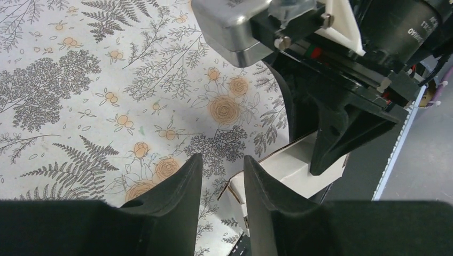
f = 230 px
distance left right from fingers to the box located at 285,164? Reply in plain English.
5.3 cm right, approximately.
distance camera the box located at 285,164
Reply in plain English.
Its depth is about 20.0 cm.
